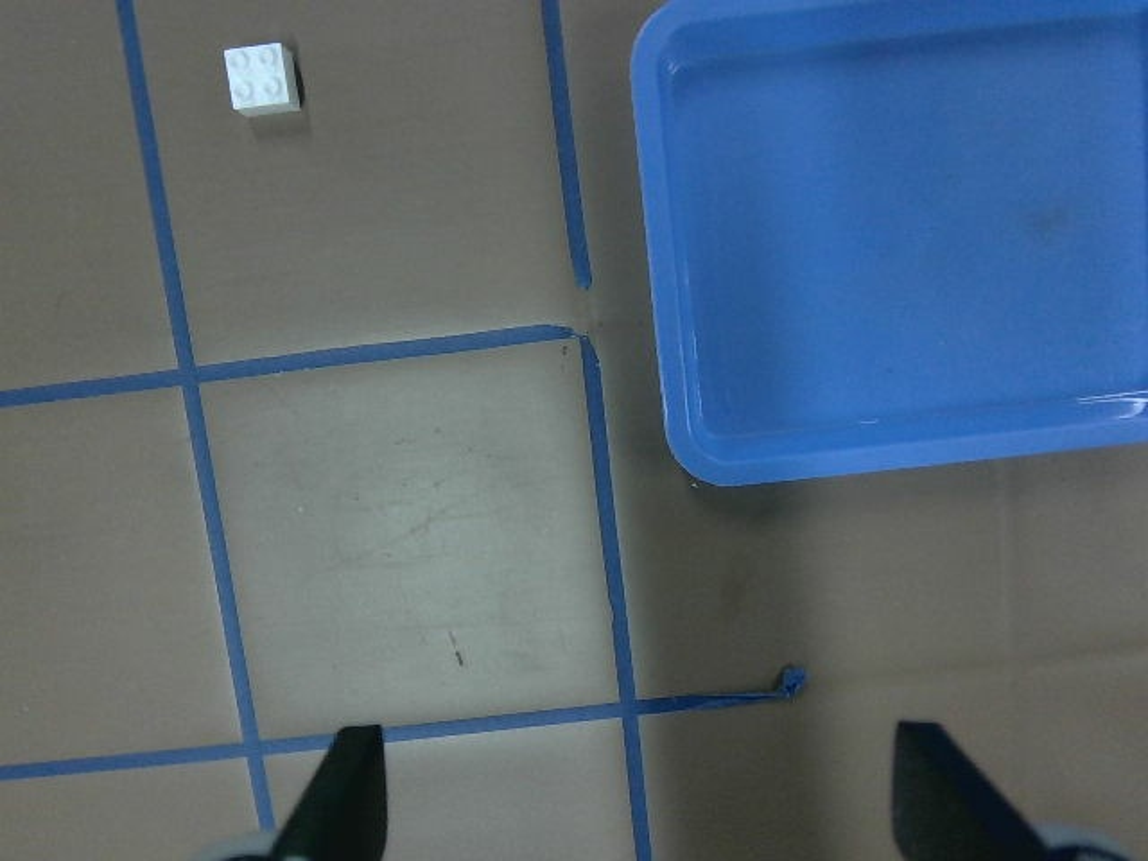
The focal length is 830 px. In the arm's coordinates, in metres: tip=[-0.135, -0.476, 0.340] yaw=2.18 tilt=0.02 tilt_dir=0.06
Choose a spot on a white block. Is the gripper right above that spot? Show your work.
White block: pixel (260, 70)
Where the gripper would land: (606, 455)
Gap right in the image ≈ -0.196 m
Gap up in the image ≈ 0.223 m
Image right, in the arm's axes = (cos(yaw), sin(yaw)) = (cos(2.18), sin(2.18)) = (-0.572, 0.820)
Image up, in the arm's axes = (-sin(yaw), cos(yaw)) = (-0.820, -0.572)
Move = gap right × image right + gap up × image up = -0.196 × (-0.572, 0.820) + 0.223 × (-0.820, -0.572) = (-0.071, -0.288) m
New position = tip + move = (-0.135, -0.476) + (-0.071, -0.288) = (-0.206, -0.764) m
Length of the move = √((-0.071)² + (-0.288)²) = 0.297 m
Lined up (within 0.02 m)? 0.297 ≥ 0.02, so no
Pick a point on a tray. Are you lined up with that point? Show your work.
Tray: pixel (894, 189)
Where the gripper would land: (606, 455)
Gap right in the image ≈ 0.168 m
Gap up in the image ≈ 0.156 m
Image right, in the arm's axes = (cos(yaw), sin(yaw)) = (cos(2.18), sin(2.18)) = (-0.572, 0.820)
Image up, in the arm's axes = (-sin(yaw), cos(yaw)) = (-0.820, -0.572)
Move = gap right × image right + gap up × image up = 0.168 × (-0.572, 0.820) + 0.156 × (-0.820, -0.572) = (-0.224, 0.049) m
New position = tip + move = (-0.135, -0.476) + (-0.224, 0.049) = (-0.359, -0.427) m
Length of the move = √((-0.224)² + 0.049²) = 0.229 m
Lined up (within 0.02 m)? 0.229 ≥ 0.02, so no
